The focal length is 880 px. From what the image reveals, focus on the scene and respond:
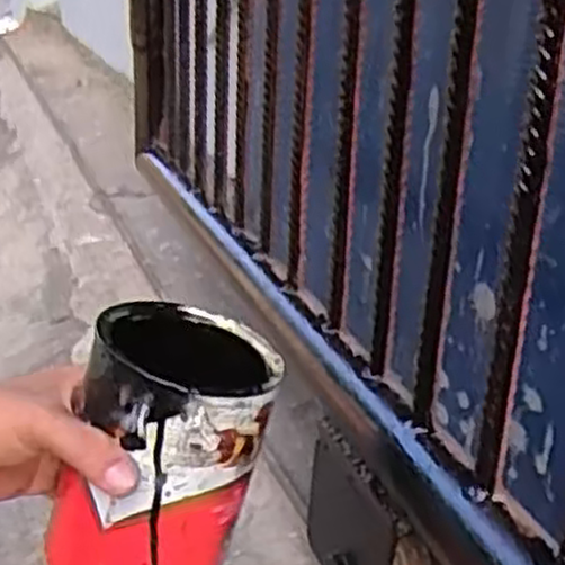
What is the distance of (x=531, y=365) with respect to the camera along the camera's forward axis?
56.2 cm

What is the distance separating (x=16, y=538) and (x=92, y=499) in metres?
0.305

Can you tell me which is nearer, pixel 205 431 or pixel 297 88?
pixel 205 431

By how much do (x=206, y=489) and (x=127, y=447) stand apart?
0.045 metres

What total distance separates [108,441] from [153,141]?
2.049 ft

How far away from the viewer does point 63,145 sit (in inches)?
62.75

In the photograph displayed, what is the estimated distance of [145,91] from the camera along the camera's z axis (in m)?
1.029

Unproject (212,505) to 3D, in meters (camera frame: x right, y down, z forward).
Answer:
(-0.035, 0.112, 0.444)

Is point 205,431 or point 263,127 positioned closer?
point 205,431

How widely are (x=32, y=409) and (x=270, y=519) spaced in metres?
0.261

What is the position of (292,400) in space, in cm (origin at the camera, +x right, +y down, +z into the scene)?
(0.8, 10.4, 78.7)

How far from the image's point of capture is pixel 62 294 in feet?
3.355

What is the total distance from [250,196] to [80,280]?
1.333 ft

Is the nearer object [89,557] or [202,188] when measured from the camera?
[89,557]

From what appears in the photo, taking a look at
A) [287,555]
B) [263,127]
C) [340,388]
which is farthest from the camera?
[263,127]

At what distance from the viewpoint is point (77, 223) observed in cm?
122.7

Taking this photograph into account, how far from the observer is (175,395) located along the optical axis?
16.34 inches

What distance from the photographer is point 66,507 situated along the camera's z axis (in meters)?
0.463

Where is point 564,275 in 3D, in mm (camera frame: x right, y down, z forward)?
(169, -5, 542)

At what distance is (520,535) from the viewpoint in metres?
0.393

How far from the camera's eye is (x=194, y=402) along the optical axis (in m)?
0.414

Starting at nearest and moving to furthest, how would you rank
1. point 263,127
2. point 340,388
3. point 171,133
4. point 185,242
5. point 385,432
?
point 385,432 → point 340,388 → point 263,127 → point 171,133 → point 185,242

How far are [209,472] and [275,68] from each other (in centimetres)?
30.5
